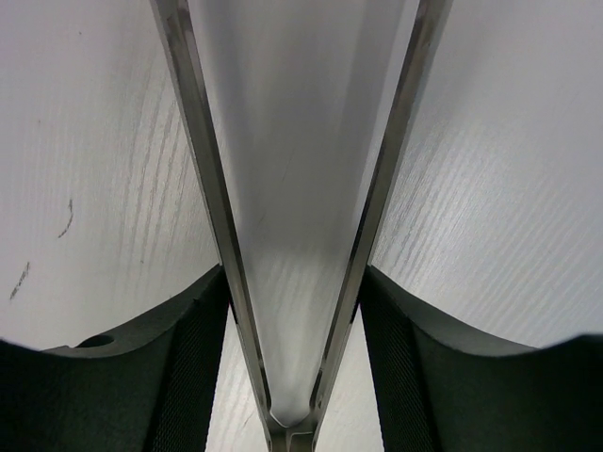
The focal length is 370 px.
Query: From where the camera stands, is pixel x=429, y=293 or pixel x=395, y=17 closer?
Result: Pixel x=395, y=17.
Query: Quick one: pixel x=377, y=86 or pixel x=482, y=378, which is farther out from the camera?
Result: Pixel x=377, y=86.
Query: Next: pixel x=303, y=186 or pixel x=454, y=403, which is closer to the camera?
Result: Pixel x=454, y=403.
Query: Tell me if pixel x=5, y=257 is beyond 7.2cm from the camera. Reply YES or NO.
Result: YES.
